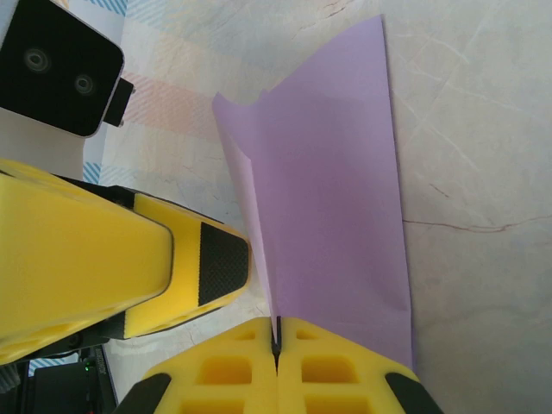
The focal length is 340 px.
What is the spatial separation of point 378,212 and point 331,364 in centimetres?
5.2

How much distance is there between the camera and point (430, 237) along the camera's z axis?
0.093 metres

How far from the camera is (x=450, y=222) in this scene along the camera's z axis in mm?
89

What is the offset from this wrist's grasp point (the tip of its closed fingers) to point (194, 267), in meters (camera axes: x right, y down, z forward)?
(-0.028, -0.015, 0.023)

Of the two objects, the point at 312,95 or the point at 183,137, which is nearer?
the point at 312,95

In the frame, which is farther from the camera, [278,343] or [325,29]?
[325,29]

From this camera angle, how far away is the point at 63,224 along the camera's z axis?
2.80 inches

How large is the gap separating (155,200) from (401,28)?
0.105 metres

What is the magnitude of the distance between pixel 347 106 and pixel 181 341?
18.2cm

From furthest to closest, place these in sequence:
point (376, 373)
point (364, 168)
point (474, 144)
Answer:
point (364, 168) > point (474, 144) > point (376, 373)

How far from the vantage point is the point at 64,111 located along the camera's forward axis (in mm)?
133

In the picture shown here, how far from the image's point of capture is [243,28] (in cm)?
19.7

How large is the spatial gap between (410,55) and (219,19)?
0.542 feet

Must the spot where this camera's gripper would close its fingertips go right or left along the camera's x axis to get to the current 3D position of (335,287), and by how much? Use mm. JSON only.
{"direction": "right", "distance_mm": 21}

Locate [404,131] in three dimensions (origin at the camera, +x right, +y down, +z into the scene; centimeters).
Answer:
(4.1, -2.3, 10.3)

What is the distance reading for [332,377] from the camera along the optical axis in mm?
73

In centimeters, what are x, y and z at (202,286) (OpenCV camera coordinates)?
(-2.3, 2.6, 11.4)

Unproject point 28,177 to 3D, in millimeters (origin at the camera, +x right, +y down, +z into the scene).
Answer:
(-57, -7, 78)

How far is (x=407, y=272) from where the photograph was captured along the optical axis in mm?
98

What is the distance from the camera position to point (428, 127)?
9.7 centimetres

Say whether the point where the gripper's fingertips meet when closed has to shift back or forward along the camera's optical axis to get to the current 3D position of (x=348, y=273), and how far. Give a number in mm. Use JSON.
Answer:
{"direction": "forward", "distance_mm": 21}

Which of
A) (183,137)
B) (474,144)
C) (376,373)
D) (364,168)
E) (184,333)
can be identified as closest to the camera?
(376,373)

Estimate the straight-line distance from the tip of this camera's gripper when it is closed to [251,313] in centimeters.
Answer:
7.1

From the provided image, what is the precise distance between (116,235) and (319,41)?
113mm

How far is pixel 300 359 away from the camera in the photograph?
0.227 ft

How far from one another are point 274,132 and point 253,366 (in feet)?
0.371

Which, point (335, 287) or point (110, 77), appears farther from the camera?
point (110, 77)
